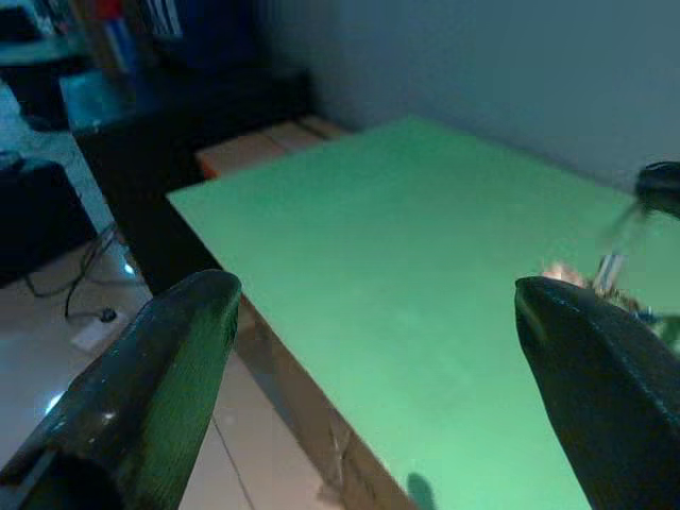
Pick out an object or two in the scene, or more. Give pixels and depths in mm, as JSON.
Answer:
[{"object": "blurred keys", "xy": [597, 278], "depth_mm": 386}]

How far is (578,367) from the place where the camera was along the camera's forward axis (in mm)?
75

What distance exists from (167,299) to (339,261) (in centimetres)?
35.6

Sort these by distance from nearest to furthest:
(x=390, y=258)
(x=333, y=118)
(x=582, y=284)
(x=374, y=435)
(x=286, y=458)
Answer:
(x=374, y=435), (x=582, y=284), (x=390, y=258), (x=286, y=458), (x=333, y=118)

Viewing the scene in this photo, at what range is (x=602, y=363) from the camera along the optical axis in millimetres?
68

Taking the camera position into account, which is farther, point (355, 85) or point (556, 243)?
point (355, 85)

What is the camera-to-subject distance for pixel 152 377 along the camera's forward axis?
0.061 m

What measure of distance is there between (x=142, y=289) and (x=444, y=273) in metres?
0.945

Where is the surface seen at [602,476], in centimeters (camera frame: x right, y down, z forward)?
(4.3, 3.6, 7.0)

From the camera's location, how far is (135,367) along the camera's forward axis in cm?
6.1

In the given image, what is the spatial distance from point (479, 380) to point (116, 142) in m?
0.781

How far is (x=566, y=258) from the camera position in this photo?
420mm

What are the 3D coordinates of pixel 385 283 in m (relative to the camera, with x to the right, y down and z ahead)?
(0.039, 0.025, 0.403)

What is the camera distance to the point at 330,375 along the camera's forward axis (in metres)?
0.326

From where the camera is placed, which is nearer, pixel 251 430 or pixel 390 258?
pixel 390 258

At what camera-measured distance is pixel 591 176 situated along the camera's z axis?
542 mm

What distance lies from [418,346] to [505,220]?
21.2cm

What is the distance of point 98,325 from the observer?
977mm
